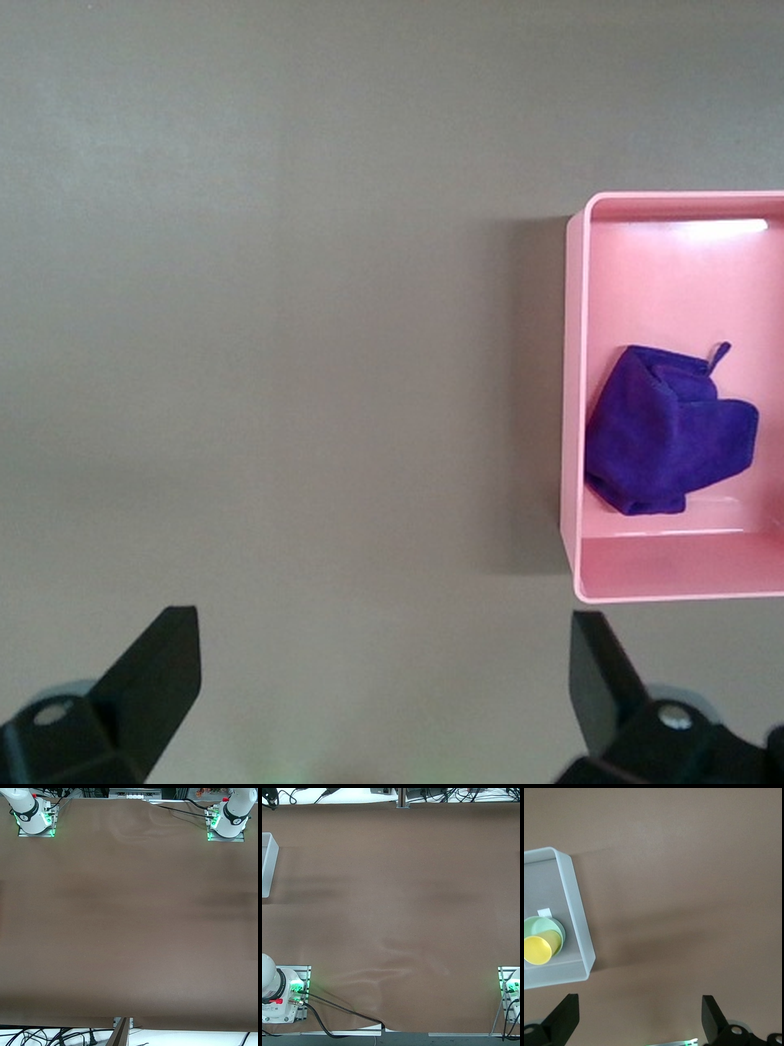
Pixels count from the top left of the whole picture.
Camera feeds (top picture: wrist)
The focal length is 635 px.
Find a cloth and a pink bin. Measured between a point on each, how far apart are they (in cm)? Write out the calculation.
Cloth: at (667, 432), depth ≈ 53.7 cm
Pink bin: at (724, 572), depth ≈ 54.7 cm
Gap in the image plane ≈ 13.4 cm
Depth gap = 54.7 - 53.7 = 1.0 cm
Distance = √(gap in the image plane² + depth gap²) = √(13.4² + 1.0²) = 13.4 cm
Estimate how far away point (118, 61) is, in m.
0.515
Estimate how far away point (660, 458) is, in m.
0.548
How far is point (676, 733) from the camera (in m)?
0.100
